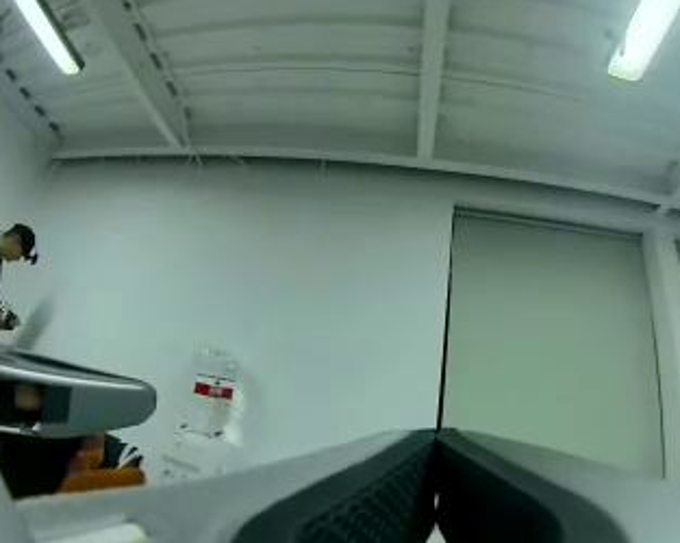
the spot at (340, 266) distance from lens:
197 centimetres.
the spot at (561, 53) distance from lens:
119 centimetres.
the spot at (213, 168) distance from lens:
246 centimetres.
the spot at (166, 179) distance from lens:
251 centimetres.
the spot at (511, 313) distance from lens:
177 centimetres.
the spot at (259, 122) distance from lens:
222 centimetres.
